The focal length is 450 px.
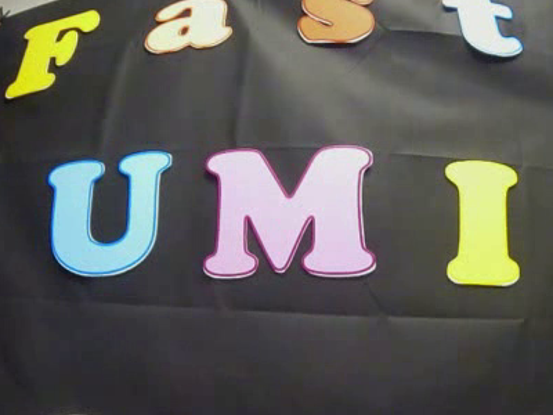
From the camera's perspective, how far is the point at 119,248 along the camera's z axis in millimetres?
1011

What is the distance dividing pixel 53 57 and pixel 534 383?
1674mm

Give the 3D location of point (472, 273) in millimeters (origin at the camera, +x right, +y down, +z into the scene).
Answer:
(417, 151, 879)

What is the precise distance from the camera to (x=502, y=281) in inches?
34.02

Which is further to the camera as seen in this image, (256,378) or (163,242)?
(163,242)

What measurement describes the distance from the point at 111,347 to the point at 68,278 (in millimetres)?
226

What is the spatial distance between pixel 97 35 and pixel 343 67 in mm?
756

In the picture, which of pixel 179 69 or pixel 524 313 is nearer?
pixel 524 313

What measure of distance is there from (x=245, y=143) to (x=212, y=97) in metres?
0.175

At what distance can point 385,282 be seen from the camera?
904 mm

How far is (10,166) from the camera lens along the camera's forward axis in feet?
3.680

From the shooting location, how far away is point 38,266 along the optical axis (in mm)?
1037

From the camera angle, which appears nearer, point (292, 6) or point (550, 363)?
point (550, 363)

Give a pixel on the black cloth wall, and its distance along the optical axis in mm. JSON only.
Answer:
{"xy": [325, 382], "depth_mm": 875}

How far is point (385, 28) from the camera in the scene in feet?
3.470

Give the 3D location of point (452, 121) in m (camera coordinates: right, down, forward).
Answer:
(0.397, -0.246, 0.968)

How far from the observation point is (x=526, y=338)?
0.825 m

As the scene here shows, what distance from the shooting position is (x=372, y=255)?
92.2 centimetres
